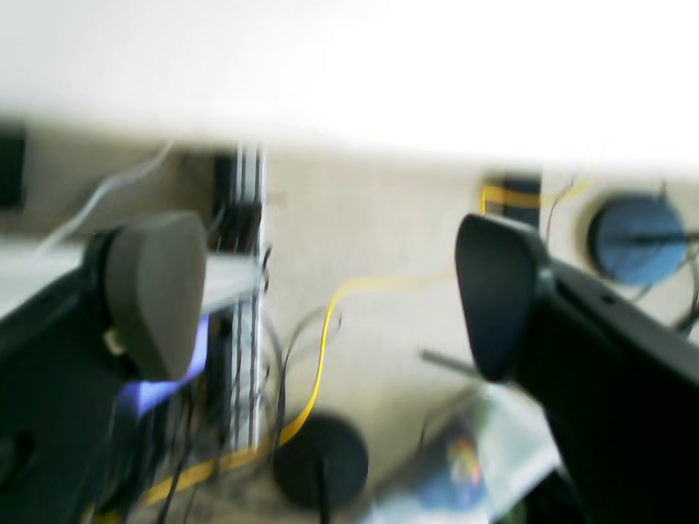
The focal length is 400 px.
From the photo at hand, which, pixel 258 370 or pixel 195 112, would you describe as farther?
pixel 258 370

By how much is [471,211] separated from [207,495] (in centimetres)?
91.9

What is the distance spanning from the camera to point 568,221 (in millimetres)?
1009

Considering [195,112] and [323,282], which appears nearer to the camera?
[195,112]

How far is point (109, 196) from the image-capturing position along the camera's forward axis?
87.7cm

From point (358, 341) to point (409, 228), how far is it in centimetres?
29.6

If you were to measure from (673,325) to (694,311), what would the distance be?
0.065 metres

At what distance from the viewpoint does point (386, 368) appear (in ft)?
3.155

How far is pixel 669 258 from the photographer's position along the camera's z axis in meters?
1.030

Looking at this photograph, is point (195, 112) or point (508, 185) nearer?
point (195, 112)

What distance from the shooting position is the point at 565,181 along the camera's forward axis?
39.51 inches

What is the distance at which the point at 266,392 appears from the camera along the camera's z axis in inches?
36.56

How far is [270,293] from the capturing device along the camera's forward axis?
36.67 inches

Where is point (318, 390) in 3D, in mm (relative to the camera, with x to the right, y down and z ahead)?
(-75, 305, 945)

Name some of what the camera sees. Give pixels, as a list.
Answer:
- yellow cord (327, 328)

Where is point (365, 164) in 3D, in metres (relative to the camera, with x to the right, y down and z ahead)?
(0.037, -0.232, 0.952)

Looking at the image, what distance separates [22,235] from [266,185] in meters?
0.563

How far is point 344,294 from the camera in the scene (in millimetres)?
950
